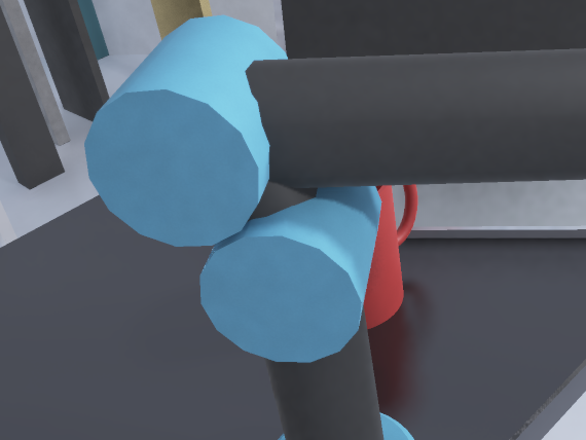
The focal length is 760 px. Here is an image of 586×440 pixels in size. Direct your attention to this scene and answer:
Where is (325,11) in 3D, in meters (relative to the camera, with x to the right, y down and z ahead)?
(0.034, -0.221, 0.810)

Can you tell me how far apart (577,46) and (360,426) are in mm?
537

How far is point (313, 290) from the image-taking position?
0.294 meters

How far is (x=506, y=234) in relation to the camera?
1.980 ft

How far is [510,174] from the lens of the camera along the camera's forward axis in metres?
0.290

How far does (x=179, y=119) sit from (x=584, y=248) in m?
0.418

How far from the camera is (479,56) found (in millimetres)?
289

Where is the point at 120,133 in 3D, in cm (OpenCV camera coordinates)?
(-6.1, -3.1, 27.1)

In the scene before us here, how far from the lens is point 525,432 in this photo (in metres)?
0.453

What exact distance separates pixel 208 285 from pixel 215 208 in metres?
0.039

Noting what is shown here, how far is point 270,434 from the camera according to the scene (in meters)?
0.479

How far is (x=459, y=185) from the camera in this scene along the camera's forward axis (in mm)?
663

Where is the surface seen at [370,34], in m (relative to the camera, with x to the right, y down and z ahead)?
(0.082, -0.196, 0.804)

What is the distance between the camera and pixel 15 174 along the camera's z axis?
107.37 inches

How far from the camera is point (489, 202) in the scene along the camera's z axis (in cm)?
63.4
